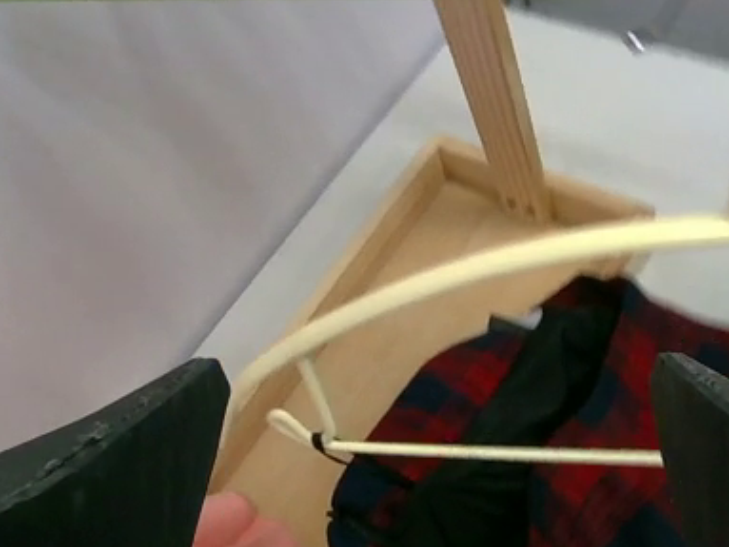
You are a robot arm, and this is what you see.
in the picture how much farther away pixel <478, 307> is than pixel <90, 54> 3.7 in
